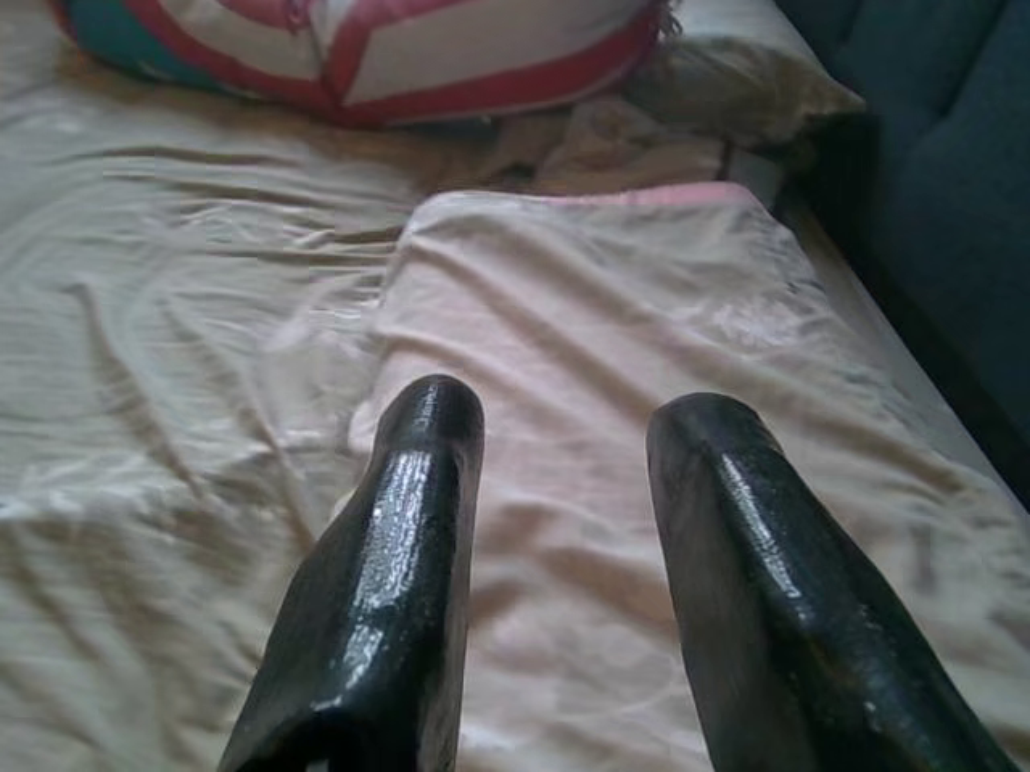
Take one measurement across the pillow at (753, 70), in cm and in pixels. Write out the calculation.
True span ~ 25.3 cm
Edges: (660, 45), (862, 101)
Span in pixels = sqrt((862 - 660)**2 + (101 - 45)**2) = 210 px
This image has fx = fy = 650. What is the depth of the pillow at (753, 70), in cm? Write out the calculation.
Depth = focal length * true span / span in pixels = 650 * 25.3 / 210 = 78.3 cm
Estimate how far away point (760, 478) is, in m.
0.074
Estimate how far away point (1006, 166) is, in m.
0.585
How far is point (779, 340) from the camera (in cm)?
44.9
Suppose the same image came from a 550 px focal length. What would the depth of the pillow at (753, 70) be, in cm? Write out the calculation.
Depth = focal length * true span / span in pixels = 550 * 25.3 / 210 = 66.3 cm
